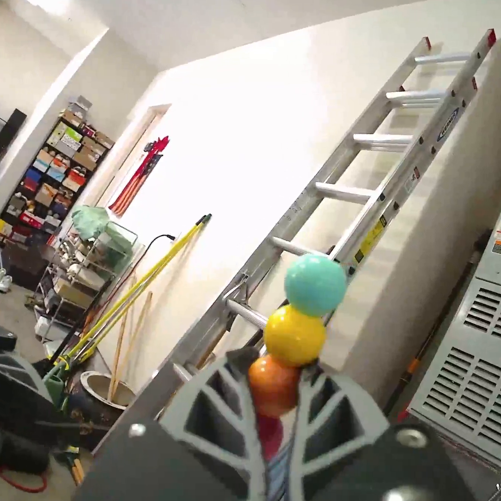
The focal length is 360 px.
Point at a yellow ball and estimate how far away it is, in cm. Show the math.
Pixel: (294, 334)
Edge pixels: (265, 325), (321, 349)
Size in the image = sqrt((321 - 265)^2 + (349 - 325)^2) = 61 px
Actual size ≈ 1.7 cm
Distance from the camera = focal length * actual size / size in the image = 360 * 1.7 / 61 = 10.0 cm
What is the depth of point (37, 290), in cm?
345.1
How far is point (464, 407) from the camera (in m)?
1.059
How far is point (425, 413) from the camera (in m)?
1.123
